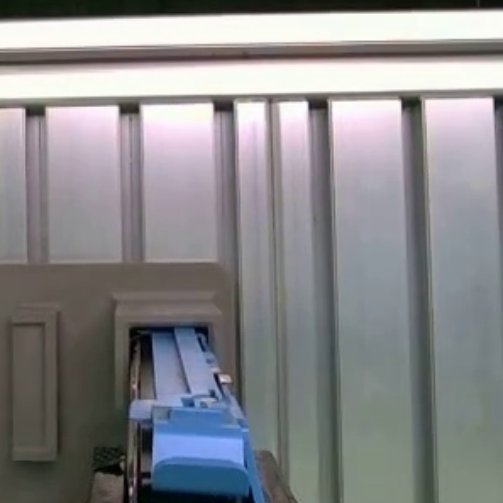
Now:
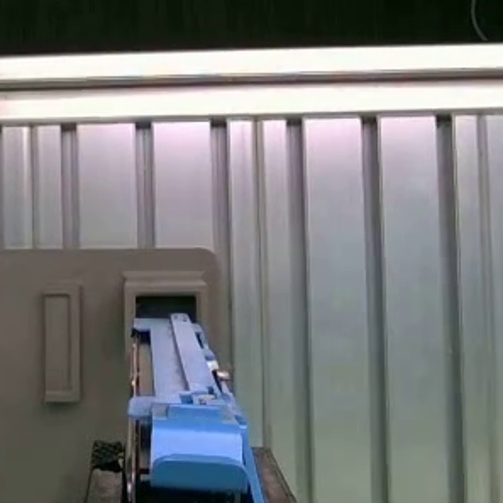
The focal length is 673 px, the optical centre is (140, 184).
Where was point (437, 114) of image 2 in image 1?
[496, 95]
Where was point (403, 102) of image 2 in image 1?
[454, 80]
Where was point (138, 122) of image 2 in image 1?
[122, 105]
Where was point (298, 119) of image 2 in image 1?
[323, 101]
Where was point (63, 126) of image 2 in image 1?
[28, 109]
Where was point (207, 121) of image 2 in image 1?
[209, 103]
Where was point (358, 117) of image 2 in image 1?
[397, 99]
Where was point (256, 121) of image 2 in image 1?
[271, 103]
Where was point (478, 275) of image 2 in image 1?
out of view
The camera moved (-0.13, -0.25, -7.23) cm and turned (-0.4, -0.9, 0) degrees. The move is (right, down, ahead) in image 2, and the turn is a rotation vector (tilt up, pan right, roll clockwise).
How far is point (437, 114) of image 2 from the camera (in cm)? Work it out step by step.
Match in image 1: (496, 95)
Lens distortion: small
Without the rotation = (496, 95) rotated by (0.4, 0.9, 0) degrees = (510, 89)
Shift in x = 510 - 437 = 73 px
Pixels from centre = 510 - 140 = 370 px
Depth = (focal length * move right - pixels from centre * move ahead) / shift = (673 * (-0.13) - 370 * (-7.23)) / 73 = (-87.49 - (-2675.1)) / 73 = 2587.61 / 73 = 35.4 cm
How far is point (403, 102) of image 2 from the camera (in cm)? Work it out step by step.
Match in image 1: (454, 80)
Lens distortion: small
Without the rotation = (454, 80) rotated by (0.4, 0.9, 0) degrees = (467, 74)
Shift in x = 467 - 403 = 64 px
Pixels from centre = 467 - 140 = 327 px
Depth = (focal length * move right - pixels from centre * move ahead) / shift = (673 * (-0.13) - 327 * (-7.23)) / 64 = (-87.49 - (-2364.21)) / 64 = 2276.72 / 64 = 35.6 cm
